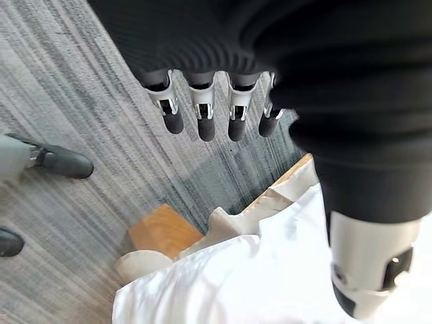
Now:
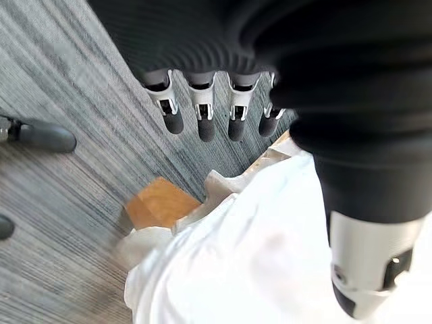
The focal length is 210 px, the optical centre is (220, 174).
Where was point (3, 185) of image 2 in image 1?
[20, 205]
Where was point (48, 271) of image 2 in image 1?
[48, 290]
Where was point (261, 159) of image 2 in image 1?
[262, 198]
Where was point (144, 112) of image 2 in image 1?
[157, 144]
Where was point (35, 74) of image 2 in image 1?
[65, 108]
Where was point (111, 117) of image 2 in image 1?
[127, 147]
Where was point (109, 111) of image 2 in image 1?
[126, 142]
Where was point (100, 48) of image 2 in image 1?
[125, 89]
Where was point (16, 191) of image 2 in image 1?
[31, 211]
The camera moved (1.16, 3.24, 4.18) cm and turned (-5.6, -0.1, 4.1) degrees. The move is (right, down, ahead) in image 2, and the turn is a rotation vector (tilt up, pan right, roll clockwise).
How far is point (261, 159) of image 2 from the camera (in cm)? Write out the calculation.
In image 1: (262, 198)
Lens distortion: small
Without the rotation = (262, 198) rotated by (5.6, 0.1, -4.1) degrees = (263, 174)
Disparity in y = 174 − 159 = 15 px
Pixels from centre = 174 − 174 = 0 px
Depth = (focal length × move down − pixels from centre × move ahead) / disparity = (210 × 3.24 − 0 × 4.18) / 15 = (680.4 − 0) / 15 = 680.4 / 15 = 45.4 cm
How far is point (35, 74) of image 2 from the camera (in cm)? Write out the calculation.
In image 1: (65, 108)
Lens distortion: small
Without the rotation = (65, 108) rotated by (5.6, 0.1, -4.1) degrees = (55, 97)
Disparity in y = 97 − 74 = 23 px
Pixels from centre = 97 − 174 = -77 px
Depth = (focal length × move down − pixels from centre × move ahead) / disparity = (210 × 3.24 − (-77) × 4.18) / 23 = (680.4 − (-321.86)) / 23 = 1002.26 / 23 = 43.6 cm
